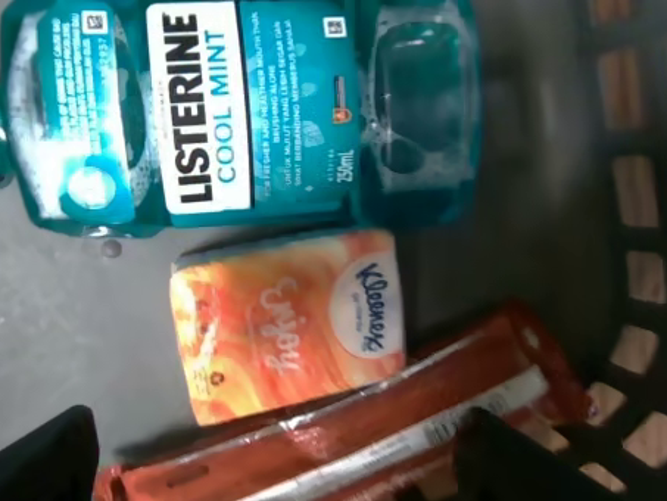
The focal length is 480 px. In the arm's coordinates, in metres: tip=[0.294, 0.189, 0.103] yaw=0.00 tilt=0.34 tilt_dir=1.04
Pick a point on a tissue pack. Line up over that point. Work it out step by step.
Tissue pack: pixel (292, 324)
Spot straight below the gripper: (237, 344)
Error right in the picture ~ 0.017 m
Error up in the picture ~ 0.005 m
Picture right, in the arm's axes = (cos(yaw), sin(yaw)) = (cos(0.00), sin(0.00)) = (1.000, 0.000)
Picture up, in the arm's axes = (-sin(yaw), cos(yaw)) = (0.000, 1.000)
Move = error right * picture right + error up * picture up = 0.017 * (1.000, 0.000) + 0.005 * (0.000, 1.000) = (0.017, 0.005) m
Goal = tip + move = (0.294, 0.189) + (0.017, 0.005) = (0.311, 0.194) m
Distance to move = sqrt(0.017**2 + 0.005**2) = 0.018 m
Lined up to begin with (within 0.02 m)? 0.018 < 0.02, so yes
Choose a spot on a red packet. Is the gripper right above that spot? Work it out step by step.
Red packet: pixel (358, 428)
Spot straight below the gripper: (237, 344)
Error right in the picture ~ 0.041 m
Error up in the picture ~ -0.032 m
Picture right, in the arm's axes = (cos(yaw), sin(yaw)) = (cos(0.00), sin(0.00)) = (1.000, 0.000)
Picture up, in the arm's axes = (-sin(yaw), cos(yaw)) = (0.000, 1.000)
Move = error right * picture right + error up * picture up = 0.041 * (1.000, 0.000) + (-0.032) * (0.000, 1.000) = (0.041, -0.032) m
Goal = tip + move = (0.294, 0.189) + (0.041, -0.032) = (0.335, 0.157) m
Distance to move = sqrt(0.041**2 + (-0.032)**2) = 0.052 m
Lined up (within 0.02 m)? 0.052 >= 0.02, so no
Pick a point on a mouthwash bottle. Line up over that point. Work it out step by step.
Mouthwash bottle: pixel (239, 109)
Spot straight below the gripper: (237, 344)
Error right in the picture ~ -0.001 m
Error up in the picture ~ 0.069 m
Picture right, in the arm's axes = (cos(yaw), sin(yaw)) = (cos(0.00), sin(0.00)) = (1.000, 0.000)
Picture up, in the arm's axes = (-sin(yaw), cos(yaw)) = (0.000, 1.000)
Move = error right * picture right + error up * picture up = -0.001 * (1.000, 0.000) + 0.069 * (0.000, 1.000) = (-0.001, 0.069) m
Goal = tip + move = (0.294, 0.189) + (-0.001, 0.069) = (0.293, 0.258) m
Distance to move = sqrt((-0.001)**2 + 0.069**2) = 0.069 m
Lined up to begin with (within 0.02 m)? 0.069 >= 0.02, so no
